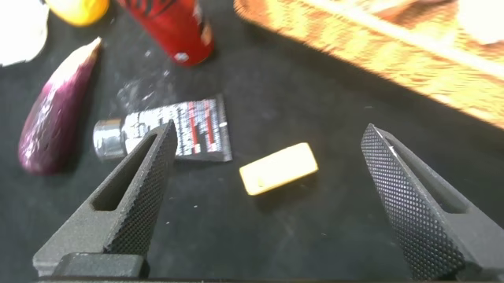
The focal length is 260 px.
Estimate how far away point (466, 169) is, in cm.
23.3
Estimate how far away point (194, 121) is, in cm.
26.7
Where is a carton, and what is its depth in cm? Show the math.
Location: (278, 167)
Endpoints: (243, 183), (313, 155)
Size in pixels = √((313 − 243)² + (183 − 155)²) = 75 px
Real size ≈ 6.6 cm
Depth = focal length × real size ÷ size in pixels = 260 × 6.6 ÷ 75 = 22.9 cm
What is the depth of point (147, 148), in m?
0.104
